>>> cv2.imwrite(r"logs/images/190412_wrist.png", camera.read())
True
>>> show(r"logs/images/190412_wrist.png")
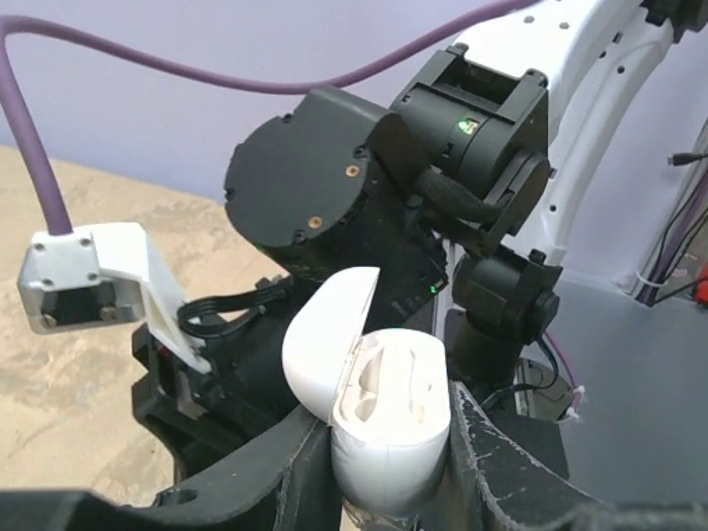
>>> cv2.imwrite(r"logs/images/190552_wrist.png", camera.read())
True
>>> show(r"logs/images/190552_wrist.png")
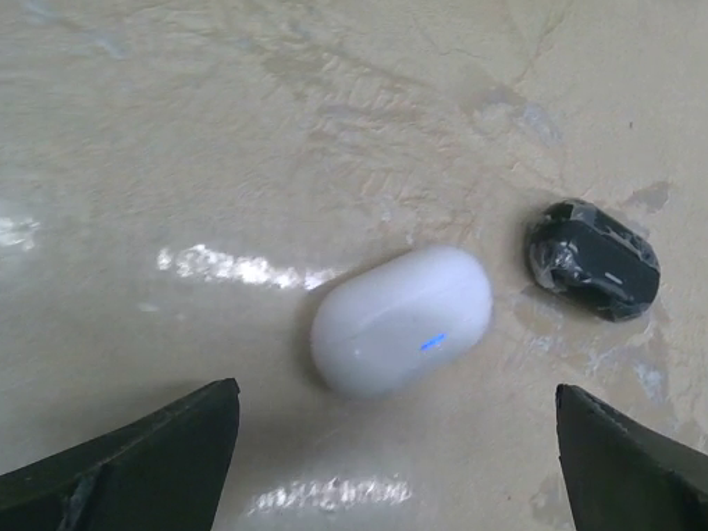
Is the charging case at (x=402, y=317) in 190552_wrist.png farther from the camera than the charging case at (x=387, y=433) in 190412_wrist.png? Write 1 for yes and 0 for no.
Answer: 1
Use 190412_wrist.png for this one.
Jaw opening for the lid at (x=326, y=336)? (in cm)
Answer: 1.4
